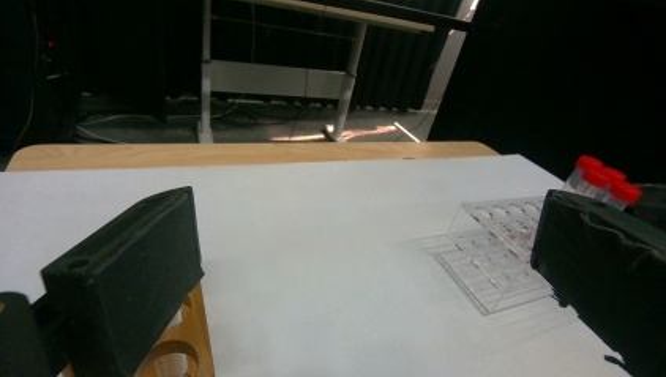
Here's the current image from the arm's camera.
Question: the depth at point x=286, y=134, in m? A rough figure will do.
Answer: Depth: 1.98 meters.

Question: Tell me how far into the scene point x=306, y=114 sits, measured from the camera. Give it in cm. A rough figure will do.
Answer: Depth: 229 centimeters.

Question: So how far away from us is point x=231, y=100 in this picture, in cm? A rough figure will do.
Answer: It's roughly 220 centimeters from the lens.

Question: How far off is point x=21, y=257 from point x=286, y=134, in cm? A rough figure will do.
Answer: I get 176 centimeters.

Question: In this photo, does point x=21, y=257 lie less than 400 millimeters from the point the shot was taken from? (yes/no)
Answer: Yes

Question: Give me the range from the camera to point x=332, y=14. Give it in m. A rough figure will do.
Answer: Maybe 1.20 meters.

